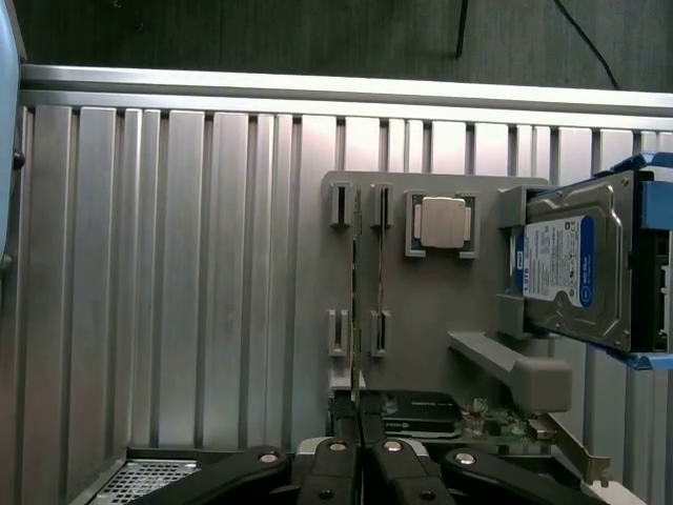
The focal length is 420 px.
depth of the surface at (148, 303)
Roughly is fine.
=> Around 37 cm
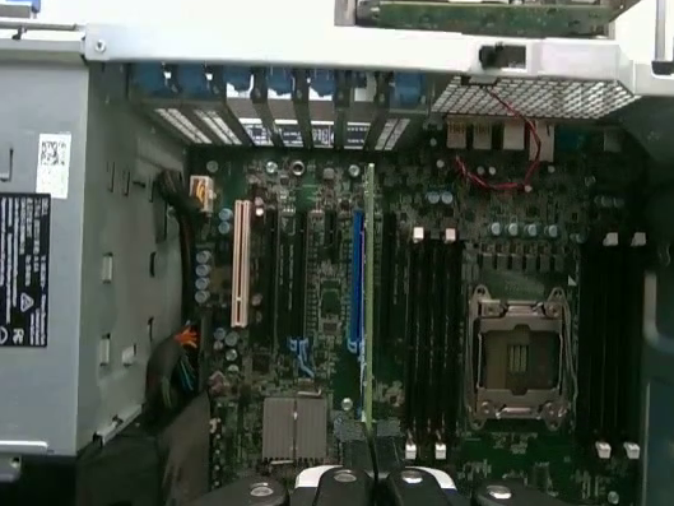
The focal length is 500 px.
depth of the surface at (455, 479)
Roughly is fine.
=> Around 36 cm
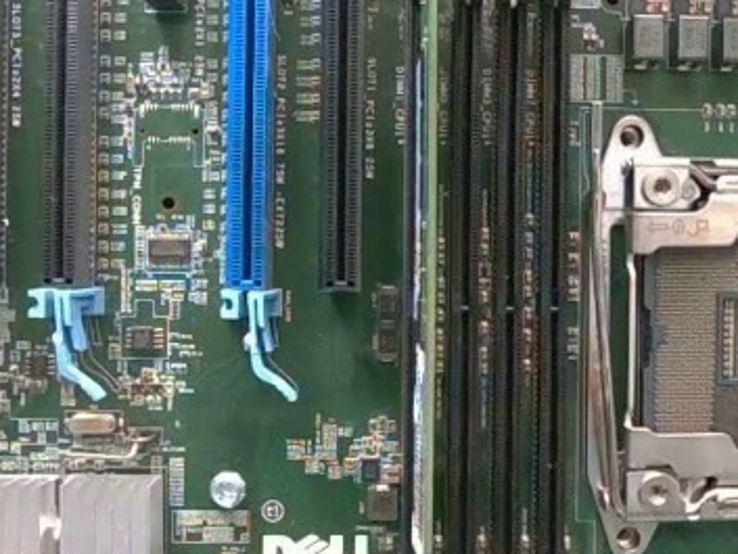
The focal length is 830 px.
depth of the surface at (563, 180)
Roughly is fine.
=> Around 19 cm
